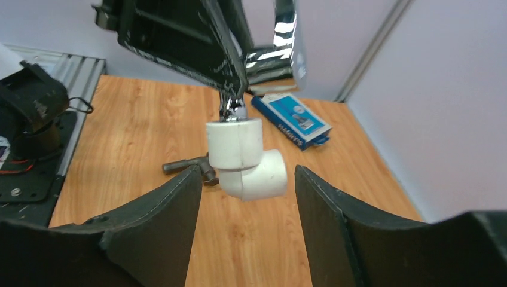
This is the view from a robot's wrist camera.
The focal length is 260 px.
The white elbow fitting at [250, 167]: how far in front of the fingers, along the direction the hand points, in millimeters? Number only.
9
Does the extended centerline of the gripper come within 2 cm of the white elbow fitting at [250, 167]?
Yes
